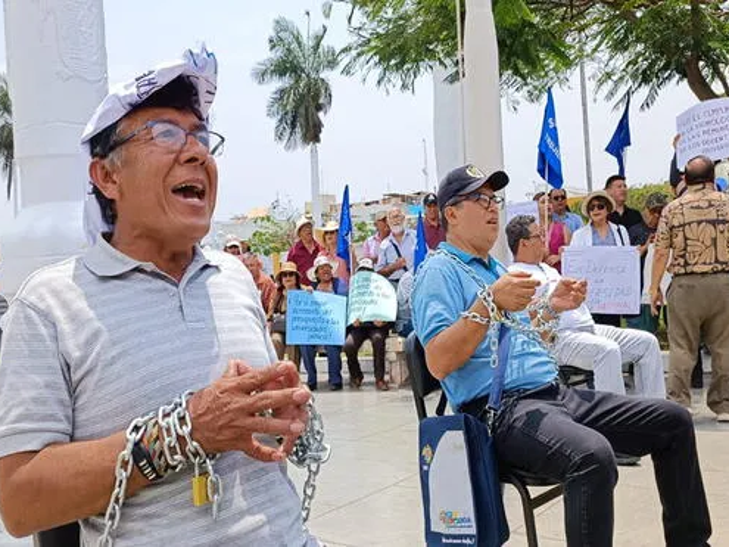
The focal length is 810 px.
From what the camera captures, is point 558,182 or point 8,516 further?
point 558,182

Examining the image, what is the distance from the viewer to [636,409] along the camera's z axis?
3.16 metres

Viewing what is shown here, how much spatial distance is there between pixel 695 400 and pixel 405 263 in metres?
3.90

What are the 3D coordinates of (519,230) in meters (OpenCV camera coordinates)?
(0.94, -0.26, 4.88)

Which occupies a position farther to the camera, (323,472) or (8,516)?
(323,472)

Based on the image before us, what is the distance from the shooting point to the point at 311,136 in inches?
1851

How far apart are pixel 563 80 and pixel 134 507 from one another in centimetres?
1192

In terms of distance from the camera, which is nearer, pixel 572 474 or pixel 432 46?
pixel 572 474

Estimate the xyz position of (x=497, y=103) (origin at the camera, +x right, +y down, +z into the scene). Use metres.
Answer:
(1.04, -1.33, 6.35)

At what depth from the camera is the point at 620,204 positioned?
850 centimetres

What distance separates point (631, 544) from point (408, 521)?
1158mm

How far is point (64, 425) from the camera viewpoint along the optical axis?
1599 mm

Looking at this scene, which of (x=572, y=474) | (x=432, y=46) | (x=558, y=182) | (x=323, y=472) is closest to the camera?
(x=572, y=474)

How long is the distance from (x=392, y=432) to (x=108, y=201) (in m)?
4.89

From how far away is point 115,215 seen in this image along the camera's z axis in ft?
6.42

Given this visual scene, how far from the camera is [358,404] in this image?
26.7ft

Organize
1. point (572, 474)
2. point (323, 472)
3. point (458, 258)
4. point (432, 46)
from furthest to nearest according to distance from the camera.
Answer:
1. point (432, 46)
2. point (323, 472)
3. point (458, 258)
4. point (572, 474)

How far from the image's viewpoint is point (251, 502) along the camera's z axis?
1722mm

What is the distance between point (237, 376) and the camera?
152 cm

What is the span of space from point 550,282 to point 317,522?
1996mm

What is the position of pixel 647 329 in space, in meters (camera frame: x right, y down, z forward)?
(2.92, 0.58, 8.33)

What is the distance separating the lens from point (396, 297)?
906 centimetres

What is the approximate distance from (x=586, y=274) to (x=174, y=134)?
565cm
